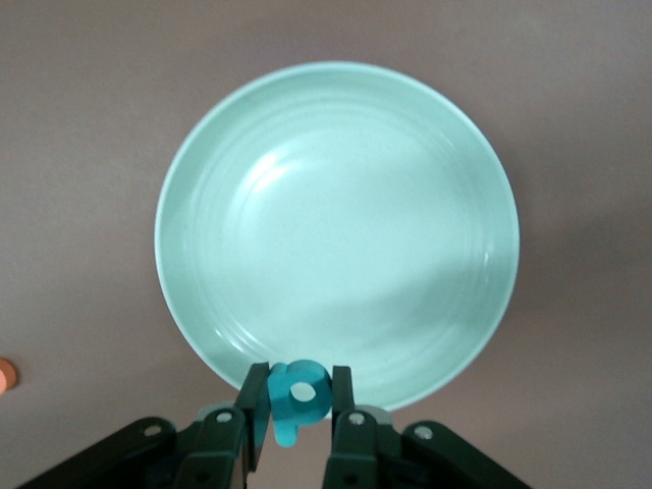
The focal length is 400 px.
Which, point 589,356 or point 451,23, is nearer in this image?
point 451,23

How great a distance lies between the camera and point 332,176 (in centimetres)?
22.7

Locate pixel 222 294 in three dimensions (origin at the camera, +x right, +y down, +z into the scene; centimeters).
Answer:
(-6.5, 3.0, 24.1)

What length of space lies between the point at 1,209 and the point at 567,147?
13.48 inches

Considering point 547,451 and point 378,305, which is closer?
point 378,305

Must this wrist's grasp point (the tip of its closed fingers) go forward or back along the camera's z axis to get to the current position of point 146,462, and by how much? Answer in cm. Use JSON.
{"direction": "back", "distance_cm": 6.3}

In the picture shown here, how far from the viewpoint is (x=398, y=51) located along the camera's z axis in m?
0.215

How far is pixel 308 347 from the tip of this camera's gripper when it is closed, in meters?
0.087

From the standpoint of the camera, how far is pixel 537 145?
8.73 inches

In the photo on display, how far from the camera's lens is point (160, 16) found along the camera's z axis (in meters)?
0.216

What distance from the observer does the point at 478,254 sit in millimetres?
225

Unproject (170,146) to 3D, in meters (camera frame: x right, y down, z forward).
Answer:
(-0.093, -0.059, 0.231)

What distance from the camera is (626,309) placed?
9.44 inches

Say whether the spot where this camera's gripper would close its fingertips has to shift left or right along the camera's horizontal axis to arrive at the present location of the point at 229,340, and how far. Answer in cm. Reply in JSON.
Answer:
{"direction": "left", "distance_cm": 5.0}

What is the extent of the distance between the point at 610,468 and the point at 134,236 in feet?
1.143

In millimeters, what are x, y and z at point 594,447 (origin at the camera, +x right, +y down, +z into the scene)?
(178, 135, 261)

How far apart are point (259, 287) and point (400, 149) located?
11.7 centimetres

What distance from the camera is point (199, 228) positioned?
23.0cm

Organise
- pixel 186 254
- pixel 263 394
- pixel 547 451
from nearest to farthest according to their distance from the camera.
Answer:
1. pixel 263 394
2. pixel 186 254
3. pixel 547 451

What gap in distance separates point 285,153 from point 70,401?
229mm

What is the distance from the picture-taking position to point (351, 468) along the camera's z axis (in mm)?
90

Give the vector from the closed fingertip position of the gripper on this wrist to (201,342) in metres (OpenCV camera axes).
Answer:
(-0.064, -0.003, 0.067)

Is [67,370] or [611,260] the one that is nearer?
[611,260]

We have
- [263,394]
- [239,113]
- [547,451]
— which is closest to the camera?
[263,394]

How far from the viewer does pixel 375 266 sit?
23.8 cm

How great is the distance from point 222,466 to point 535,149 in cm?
22.1

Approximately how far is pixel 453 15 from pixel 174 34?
0.153 m
